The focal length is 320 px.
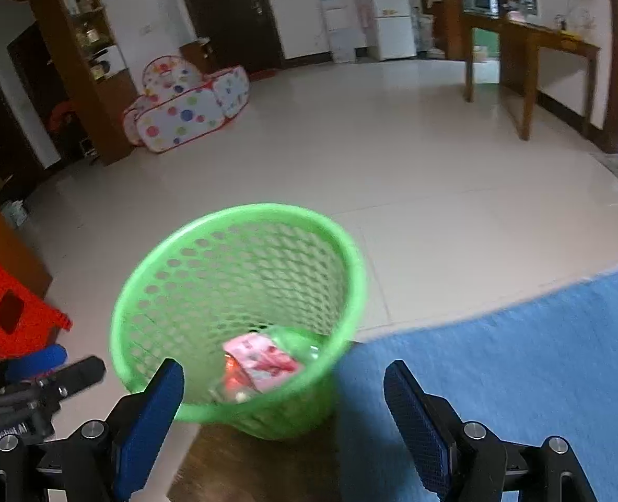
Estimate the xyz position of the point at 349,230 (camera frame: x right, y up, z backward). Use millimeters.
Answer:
(167, 85, -1316)

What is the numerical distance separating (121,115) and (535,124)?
11.891ft

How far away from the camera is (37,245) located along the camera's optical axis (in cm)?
183.3

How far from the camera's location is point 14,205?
2.203 m

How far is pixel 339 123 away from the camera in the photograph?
7.030 ft

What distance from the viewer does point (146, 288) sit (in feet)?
1.151

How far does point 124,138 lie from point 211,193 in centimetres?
166.0

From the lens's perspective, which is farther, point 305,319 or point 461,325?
point 305,319

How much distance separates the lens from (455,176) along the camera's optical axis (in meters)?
1.485

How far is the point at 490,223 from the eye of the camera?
121.3 centimetres

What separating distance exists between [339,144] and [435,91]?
4.392 ft

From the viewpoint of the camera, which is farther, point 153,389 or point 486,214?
point 486,214

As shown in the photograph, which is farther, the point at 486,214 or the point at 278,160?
the point at 278,160

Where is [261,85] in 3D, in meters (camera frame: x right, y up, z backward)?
(-0.507, 1.927, -3.362)

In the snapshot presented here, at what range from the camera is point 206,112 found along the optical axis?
2.370 metres

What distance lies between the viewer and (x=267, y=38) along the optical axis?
3.604m

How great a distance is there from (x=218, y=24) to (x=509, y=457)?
4668mm

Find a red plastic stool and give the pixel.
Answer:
(2, 311)
